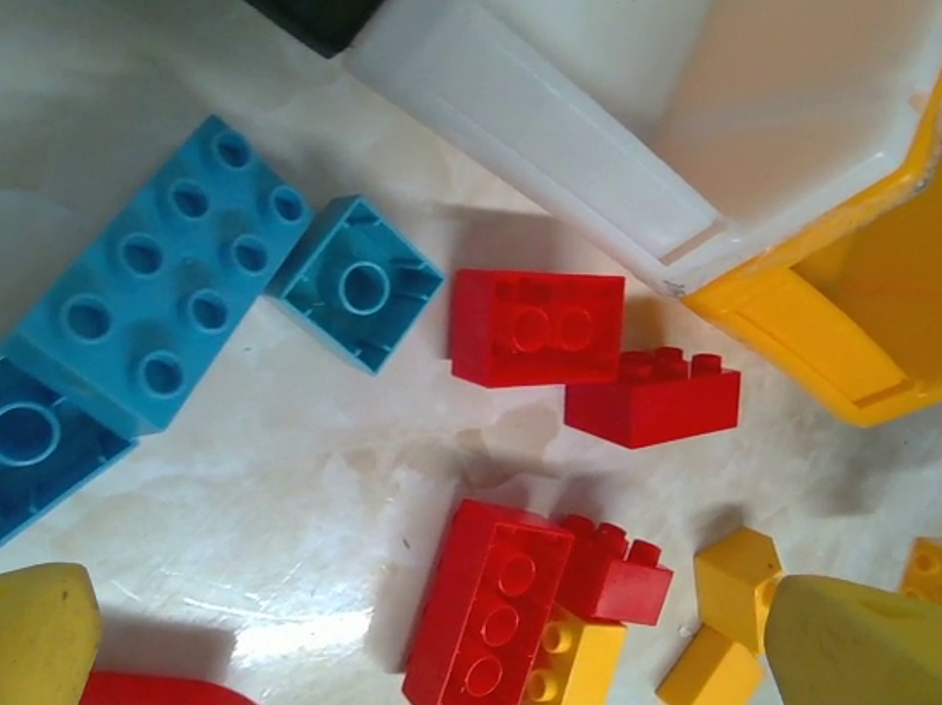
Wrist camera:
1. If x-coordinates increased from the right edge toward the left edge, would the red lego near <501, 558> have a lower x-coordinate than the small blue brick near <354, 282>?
yes
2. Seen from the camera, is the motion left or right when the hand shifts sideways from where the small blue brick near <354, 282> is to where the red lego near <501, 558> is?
right
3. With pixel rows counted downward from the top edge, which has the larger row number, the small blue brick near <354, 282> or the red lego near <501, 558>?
the red lego
